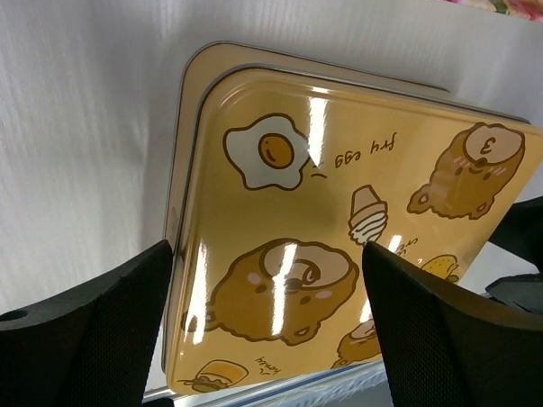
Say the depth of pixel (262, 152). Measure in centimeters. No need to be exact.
13 centimeters

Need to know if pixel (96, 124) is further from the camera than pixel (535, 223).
Nope

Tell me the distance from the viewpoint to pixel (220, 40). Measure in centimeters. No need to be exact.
15 centimeters

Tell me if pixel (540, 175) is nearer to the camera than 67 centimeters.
Yep

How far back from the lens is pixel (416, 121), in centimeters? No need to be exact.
14 centimeters

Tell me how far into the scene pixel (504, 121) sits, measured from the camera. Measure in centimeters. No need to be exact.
16 centimeters

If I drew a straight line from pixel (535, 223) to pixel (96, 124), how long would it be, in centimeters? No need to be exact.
27 centimeters

